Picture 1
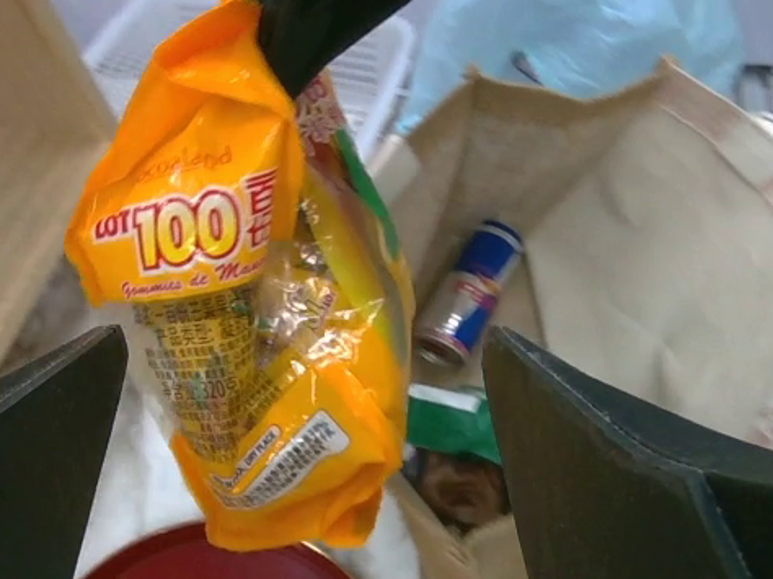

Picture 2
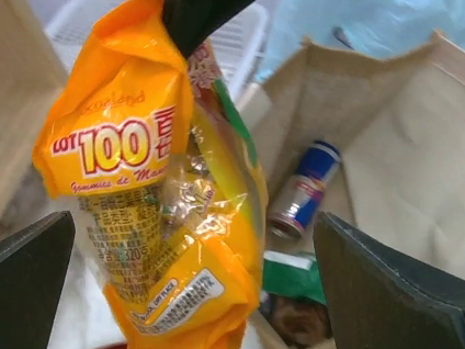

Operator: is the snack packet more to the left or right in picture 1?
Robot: left
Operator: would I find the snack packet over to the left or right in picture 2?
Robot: left
